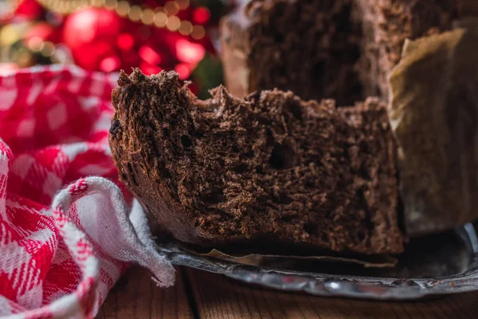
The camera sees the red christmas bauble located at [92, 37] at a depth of 78.0 cm.
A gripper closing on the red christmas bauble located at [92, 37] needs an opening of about 6.0 cm.
